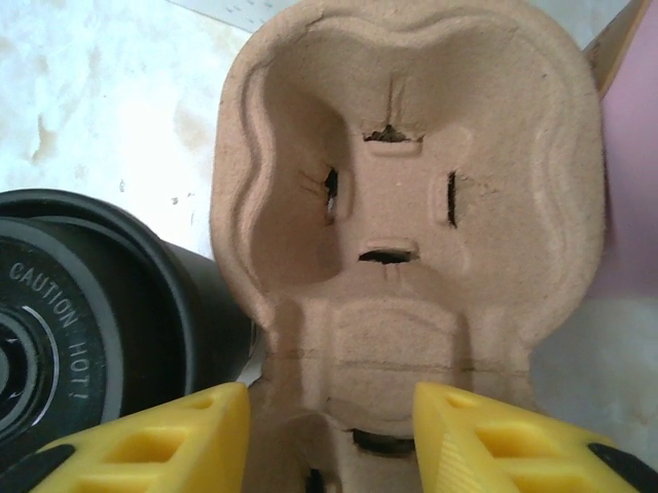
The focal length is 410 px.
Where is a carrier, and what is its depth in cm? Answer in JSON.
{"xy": [411, 175], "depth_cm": 14.8}
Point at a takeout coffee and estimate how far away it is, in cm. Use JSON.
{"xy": [72, 329], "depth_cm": 8.2}
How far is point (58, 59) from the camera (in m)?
0.221
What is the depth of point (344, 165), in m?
0.151
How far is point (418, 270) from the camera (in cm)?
13.5
